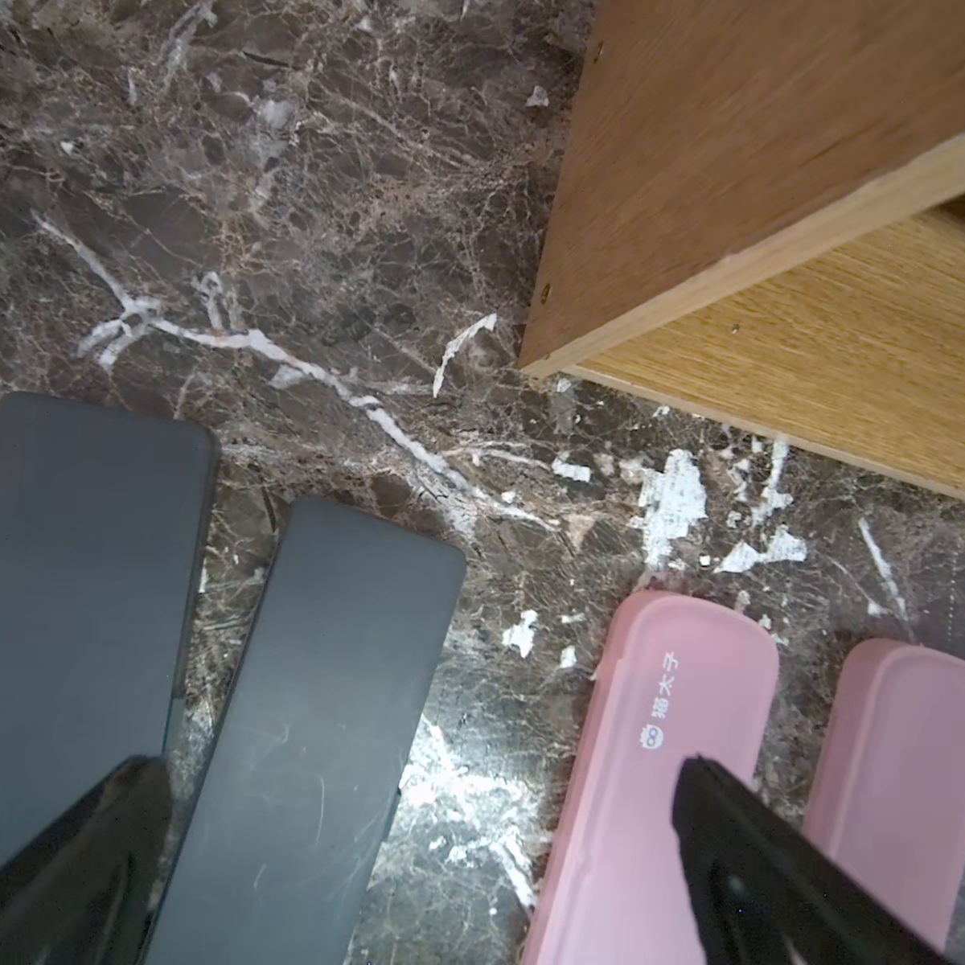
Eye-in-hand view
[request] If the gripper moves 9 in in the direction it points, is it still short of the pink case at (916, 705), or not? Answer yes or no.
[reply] no
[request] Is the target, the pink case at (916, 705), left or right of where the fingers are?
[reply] right
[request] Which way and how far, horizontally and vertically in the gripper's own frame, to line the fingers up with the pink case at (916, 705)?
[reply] right 8.9 in, then down 4.3 in
